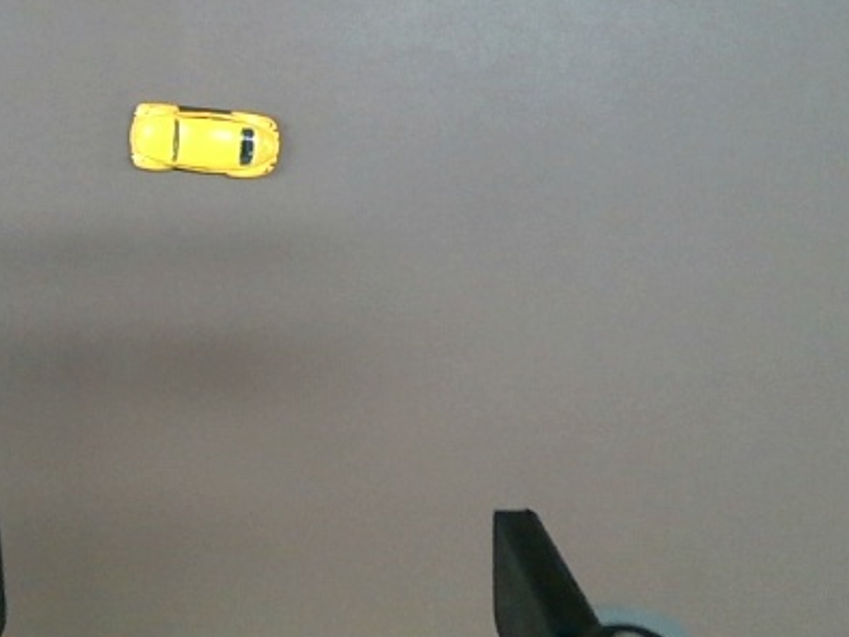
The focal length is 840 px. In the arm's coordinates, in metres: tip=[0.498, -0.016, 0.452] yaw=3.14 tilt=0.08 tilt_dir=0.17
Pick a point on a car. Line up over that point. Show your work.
Car: at (208, 141)
Where the gripper would land: (334, 220)
Gap right in the image ~ -0.087 m
Gap up in the image ~ 0.061 m
Image right, in the arm's axes = (cos(yaw), sin(yaw)) = (cos(3.14), sin(3.14)) = (-1.000, 0.002)
Image up, in the arm's axes = (-sin(yaw), cos(yaw)) = (-0.002, -1.000)
Move = gap right * image right + gap up * image up = -0.087 * (-1.000, 0.002) + 0.061 * (-0.002, -1.000) = (0.087, -0.061) m
New position = tip + move = (0.498, -0.016) + (0.087, -0.061) = (0.585, -0.077) m
Distance to move = sqrt(0.087**2 + (-0.061)**2) = 0.106 m
Lined up before the move (within 0.02 m)? 0.106 >= 0.02, so no
